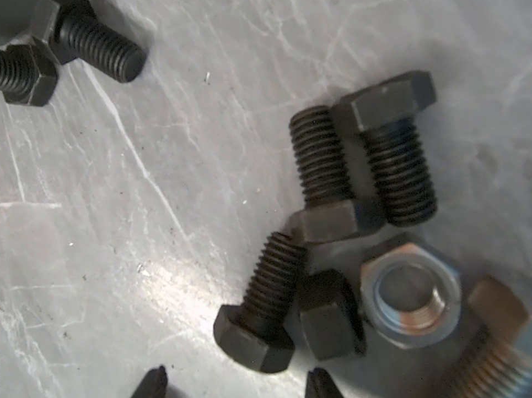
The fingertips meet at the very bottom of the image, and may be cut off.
is the gripper right of the silver nut at (411, 284) -> no
State the lateral offset of the bolt at (250, 332) with respect to the gripper tips. I need it in millimetres. A rough figure will do. Spell it out. -> right by five millimetres
Left or right of the claw is the black screw at (91, 41)? -> left
